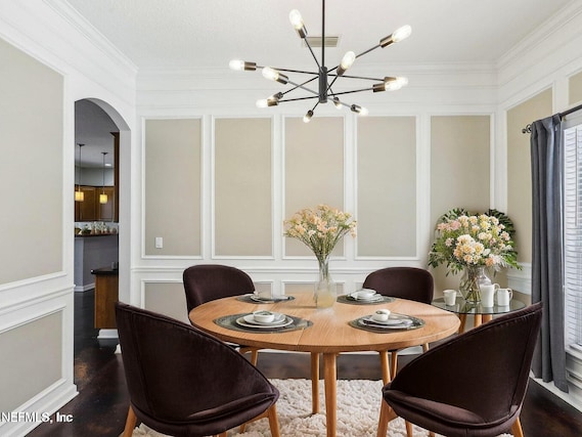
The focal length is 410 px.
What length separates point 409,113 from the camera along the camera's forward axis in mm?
3958

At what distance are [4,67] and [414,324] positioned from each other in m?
2.60

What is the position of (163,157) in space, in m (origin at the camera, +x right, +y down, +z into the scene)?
(-1.27, -0.61, 4.04)

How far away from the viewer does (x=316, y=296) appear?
2367 mm

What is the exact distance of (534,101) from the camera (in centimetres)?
336

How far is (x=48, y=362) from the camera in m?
2.69

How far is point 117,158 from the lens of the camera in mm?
4647

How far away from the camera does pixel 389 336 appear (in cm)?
177

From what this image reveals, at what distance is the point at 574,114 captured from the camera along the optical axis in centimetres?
287

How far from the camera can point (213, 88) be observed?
13.1 ft

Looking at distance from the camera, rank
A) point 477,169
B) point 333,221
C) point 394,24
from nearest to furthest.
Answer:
point 333,221, point 394,24, point 477,169

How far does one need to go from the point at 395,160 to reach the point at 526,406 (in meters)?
2.27

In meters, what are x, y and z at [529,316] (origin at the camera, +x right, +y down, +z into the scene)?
(0.90, 0.37, 1.55)

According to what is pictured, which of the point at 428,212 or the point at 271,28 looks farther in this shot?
the point at 428,212

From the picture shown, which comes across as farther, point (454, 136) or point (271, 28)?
point (454, 136)

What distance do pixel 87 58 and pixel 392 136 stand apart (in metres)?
2.73

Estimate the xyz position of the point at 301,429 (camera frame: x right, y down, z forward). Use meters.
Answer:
(0.06, 1.26, 2.45)

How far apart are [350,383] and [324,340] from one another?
168cm

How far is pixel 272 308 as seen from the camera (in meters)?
2.36

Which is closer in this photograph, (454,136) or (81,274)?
(454,136)

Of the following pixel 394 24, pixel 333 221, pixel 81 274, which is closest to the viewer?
pixel 333 221

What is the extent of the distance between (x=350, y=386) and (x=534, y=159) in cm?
224

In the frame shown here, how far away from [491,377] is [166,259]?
3184 mm
